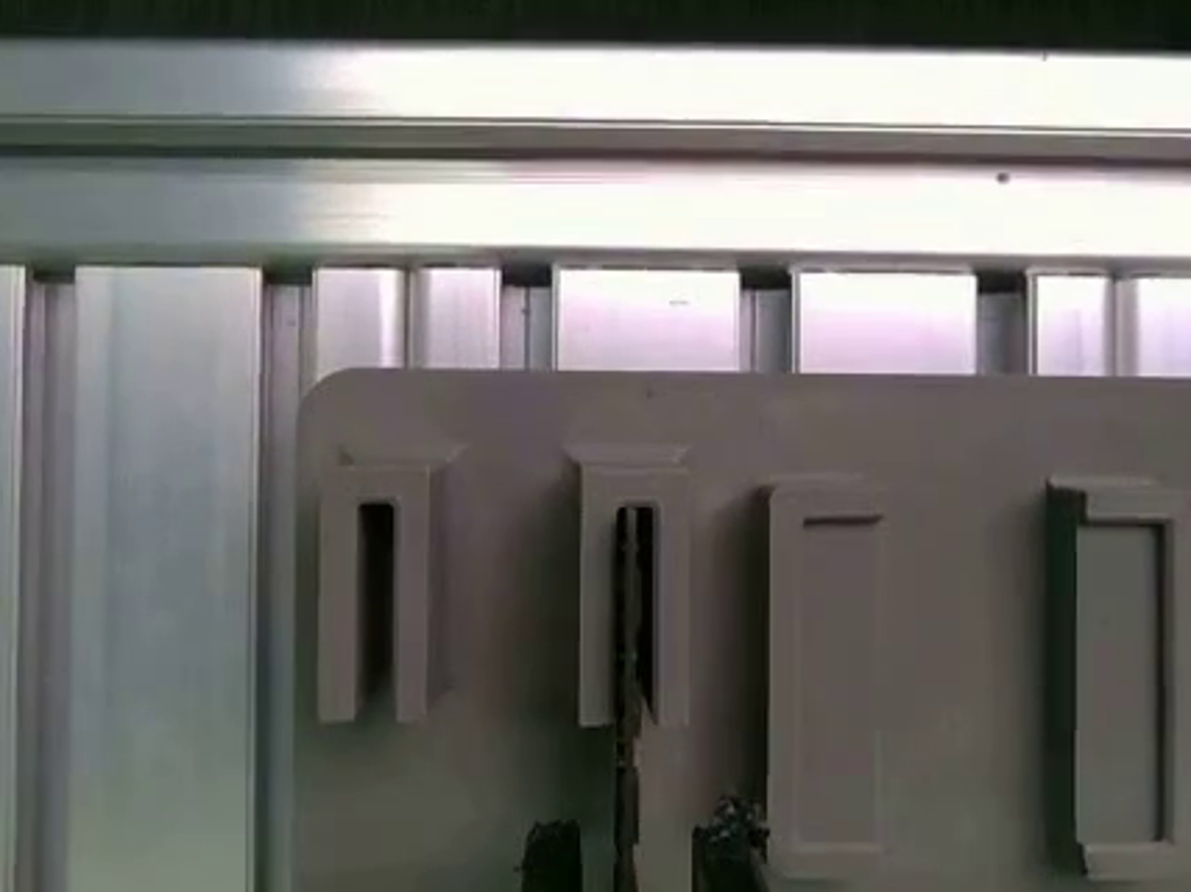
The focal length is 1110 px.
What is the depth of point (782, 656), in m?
0.165
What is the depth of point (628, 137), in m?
0.184
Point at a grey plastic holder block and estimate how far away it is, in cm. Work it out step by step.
Pixel: (350, 645)
Edges: (319, 590), (439, 590)
Size in the image = 439 - 319 = 120 px
Actual size ~ 1.7 cm
Depth = focal length * actual size / size in the image = 1110 * 1.7 / 120 = 15.7 cm
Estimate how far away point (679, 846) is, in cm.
17.5
